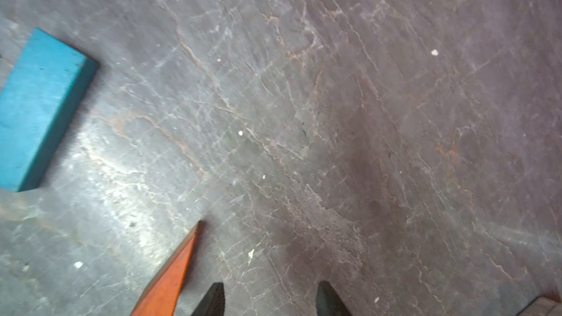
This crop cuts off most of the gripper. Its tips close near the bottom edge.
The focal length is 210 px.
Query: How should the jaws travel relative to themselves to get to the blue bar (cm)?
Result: 14.4 to the left; 6.3 up; 6.6 forward
